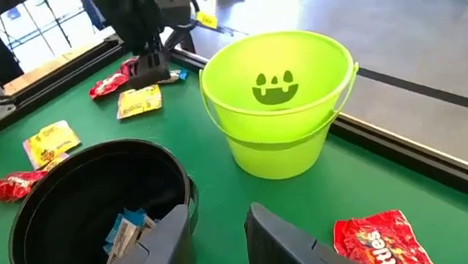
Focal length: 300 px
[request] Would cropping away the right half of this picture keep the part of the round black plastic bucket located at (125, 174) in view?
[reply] yes
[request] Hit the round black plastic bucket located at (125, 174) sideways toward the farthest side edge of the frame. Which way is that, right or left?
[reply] right
